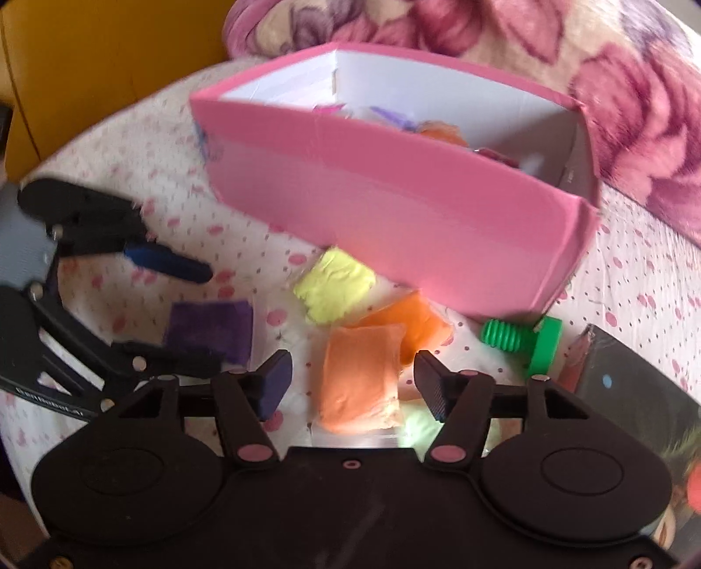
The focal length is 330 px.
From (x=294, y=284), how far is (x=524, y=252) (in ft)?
0.459

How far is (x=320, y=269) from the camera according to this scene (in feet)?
0.682

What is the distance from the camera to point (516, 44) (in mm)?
281

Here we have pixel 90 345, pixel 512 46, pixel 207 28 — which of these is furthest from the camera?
pixel 207 28

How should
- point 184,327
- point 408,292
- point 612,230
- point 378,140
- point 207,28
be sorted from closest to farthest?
point 378,140
point 184,327
point 408,292
point 612,230
point 207,28

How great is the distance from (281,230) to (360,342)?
13.7 centimetres

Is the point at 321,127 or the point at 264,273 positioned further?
the point at 264,273

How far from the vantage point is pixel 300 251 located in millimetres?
231

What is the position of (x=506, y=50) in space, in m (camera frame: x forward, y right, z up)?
(0.297, 0.193, 0.291)

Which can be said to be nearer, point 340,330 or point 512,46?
point 340,330

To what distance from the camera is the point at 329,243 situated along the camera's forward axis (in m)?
0.223

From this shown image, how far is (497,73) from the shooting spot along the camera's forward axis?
9.35 inches

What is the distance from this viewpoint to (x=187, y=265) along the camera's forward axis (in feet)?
0.589

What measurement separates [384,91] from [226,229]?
8.97 inches

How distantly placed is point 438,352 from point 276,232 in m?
0.149

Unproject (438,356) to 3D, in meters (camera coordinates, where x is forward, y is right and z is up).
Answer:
(0.180, 0.049, -0.042)

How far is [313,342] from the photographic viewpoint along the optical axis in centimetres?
18.4

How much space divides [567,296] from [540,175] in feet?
0.488

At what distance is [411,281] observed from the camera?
204 millimetres

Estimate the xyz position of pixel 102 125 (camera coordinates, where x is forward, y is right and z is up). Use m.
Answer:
(0.439, -0.489, 0.309)

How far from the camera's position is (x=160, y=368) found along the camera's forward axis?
0.133 meters

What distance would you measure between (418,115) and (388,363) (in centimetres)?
28.7

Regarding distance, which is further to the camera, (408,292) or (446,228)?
(408,292)
